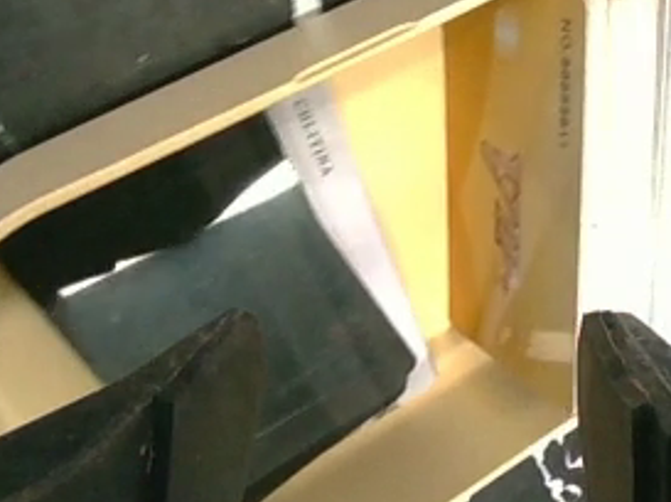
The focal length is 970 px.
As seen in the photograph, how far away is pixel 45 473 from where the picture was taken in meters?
0.082

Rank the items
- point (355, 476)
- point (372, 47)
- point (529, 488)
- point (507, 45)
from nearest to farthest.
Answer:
point (372, 47) < point (507, 45) < point (355, 476) < point (529, 488)

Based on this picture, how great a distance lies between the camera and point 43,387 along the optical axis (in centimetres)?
20.5

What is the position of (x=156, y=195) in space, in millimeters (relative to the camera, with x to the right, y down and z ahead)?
(-35, -11, 201)

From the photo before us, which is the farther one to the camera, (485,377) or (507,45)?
(485,377)

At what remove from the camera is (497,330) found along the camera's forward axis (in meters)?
0.226

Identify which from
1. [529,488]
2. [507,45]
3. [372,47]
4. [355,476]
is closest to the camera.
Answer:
[372,47]

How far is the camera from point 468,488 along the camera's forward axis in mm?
209

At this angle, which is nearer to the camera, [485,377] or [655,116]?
[655,116]

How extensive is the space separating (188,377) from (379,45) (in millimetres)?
80

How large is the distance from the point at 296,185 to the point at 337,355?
0.042 m

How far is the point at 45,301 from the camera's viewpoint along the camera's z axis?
199 millimetres

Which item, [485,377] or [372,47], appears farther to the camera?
[485,377]

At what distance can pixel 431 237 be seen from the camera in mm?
231

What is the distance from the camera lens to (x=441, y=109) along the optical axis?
22.2cm

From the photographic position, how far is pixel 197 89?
0.186 m

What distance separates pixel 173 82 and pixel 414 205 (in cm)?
6.3

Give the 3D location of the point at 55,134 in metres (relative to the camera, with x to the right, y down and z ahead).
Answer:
(-0.054, -0.023, 0.198)

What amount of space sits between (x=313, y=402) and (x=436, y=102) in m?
0.075

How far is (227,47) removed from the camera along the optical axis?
8.08 inches

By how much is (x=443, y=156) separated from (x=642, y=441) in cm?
13.8

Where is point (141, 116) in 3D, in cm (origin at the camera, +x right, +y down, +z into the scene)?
(-3.5, -2.4, 18.1)

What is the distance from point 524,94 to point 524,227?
0.095 feet
